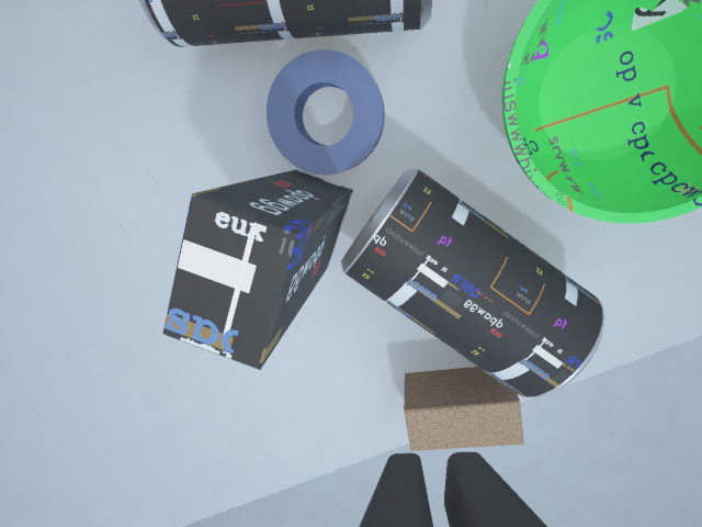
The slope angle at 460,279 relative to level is 10°.
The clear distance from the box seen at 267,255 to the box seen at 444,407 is 3.4 inches.
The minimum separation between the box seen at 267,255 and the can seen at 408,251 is 0.3 inches.
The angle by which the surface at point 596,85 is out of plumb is 90°.
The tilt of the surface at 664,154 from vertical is 39°.
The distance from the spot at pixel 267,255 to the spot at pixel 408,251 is 3.1 inches.
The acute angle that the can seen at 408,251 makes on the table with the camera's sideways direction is 34°.
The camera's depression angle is 72°.
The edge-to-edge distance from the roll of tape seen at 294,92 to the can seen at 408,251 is 0.8 inches.
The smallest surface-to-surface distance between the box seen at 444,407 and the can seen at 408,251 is 0.2 inches.
